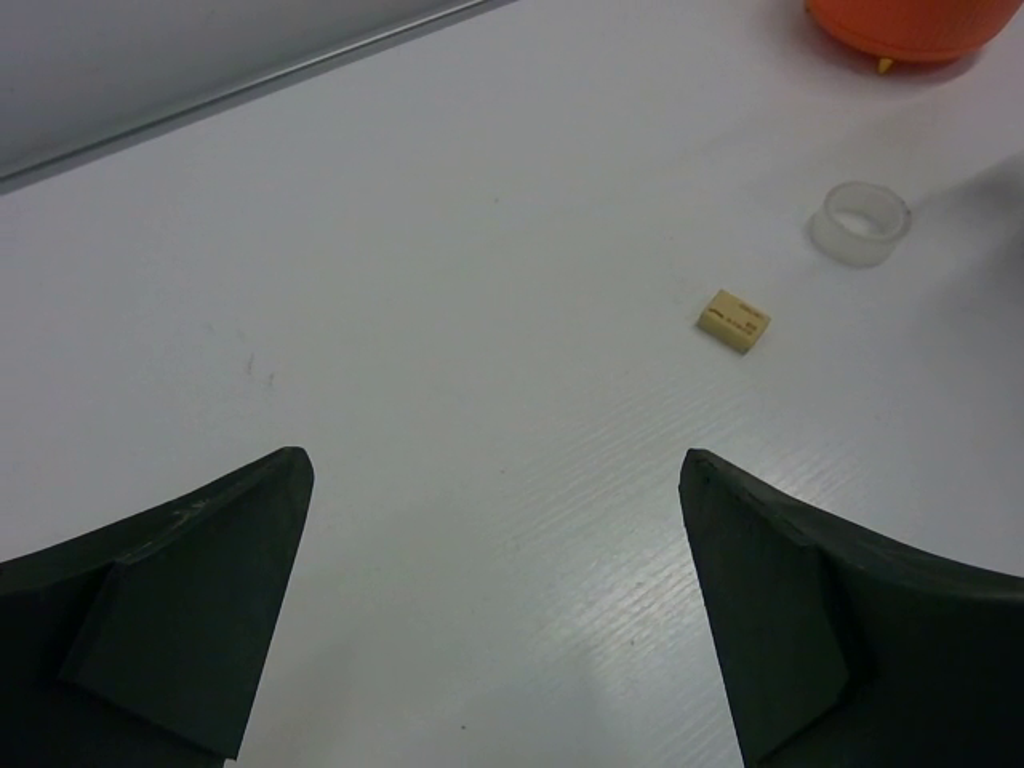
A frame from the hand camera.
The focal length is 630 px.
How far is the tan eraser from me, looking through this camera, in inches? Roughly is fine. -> 13
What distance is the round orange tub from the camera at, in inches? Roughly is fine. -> 17
